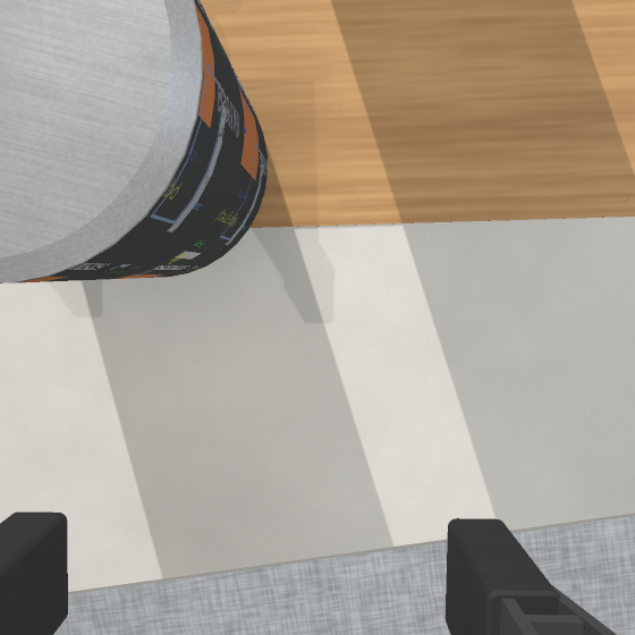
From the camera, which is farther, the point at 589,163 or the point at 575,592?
the point at 575,592

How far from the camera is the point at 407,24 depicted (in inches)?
7.92

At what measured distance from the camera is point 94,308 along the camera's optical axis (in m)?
0.212

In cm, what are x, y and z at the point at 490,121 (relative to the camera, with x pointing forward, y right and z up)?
(20.3, 5.8, 6.5)

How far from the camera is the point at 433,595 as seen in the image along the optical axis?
0.921 m

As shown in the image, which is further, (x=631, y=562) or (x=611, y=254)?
(x=631, y=562)

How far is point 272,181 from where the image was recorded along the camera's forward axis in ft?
0.677

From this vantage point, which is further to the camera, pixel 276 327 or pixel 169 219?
pixel 276 327

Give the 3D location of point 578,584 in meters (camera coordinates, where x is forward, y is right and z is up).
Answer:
(0.914, 0.393, -0.401)

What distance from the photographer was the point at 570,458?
0.212 m

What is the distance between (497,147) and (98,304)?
0.481ft

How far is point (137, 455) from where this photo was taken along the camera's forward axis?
21.5 centimetres

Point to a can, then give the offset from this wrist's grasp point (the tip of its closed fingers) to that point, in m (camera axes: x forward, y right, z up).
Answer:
(120, 142), offset (-0.008, -0.021, 0.072)

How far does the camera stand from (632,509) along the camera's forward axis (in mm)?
212

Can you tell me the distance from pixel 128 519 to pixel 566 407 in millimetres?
159

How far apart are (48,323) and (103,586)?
97mm

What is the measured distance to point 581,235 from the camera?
0.675 feet

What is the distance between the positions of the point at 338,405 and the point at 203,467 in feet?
0.173
